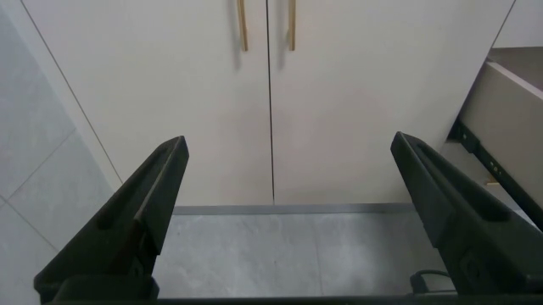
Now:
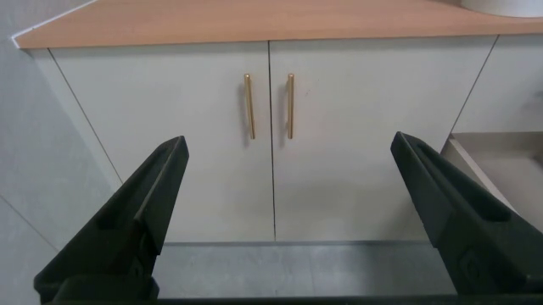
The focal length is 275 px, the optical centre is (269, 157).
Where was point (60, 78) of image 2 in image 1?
out of view
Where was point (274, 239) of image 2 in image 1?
[272, 202]
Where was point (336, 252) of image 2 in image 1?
[343, 221]
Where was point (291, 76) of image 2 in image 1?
out of view
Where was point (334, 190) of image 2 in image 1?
[344, 132]
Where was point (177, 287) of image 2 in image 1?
[160, 258]
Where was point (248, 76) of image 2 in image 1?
out of view
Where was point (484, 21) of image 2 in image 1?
out of view
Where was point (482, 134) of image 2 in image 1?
[529, 51]
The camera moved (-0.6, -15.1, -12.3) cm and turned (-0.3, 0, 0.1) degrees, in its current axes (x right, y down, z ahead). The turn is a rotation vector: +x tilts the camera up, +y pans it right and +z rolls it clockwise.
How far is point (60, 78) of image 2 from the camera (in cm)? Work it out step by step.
In image 1: out of view, so can't triangulate
Estimated depth ≈ 53.7 cm
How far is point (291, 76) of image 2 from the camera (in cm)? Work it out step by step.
In image 1: out of view, so can't triangulate
Estimated depth ≈ 50.7 cm
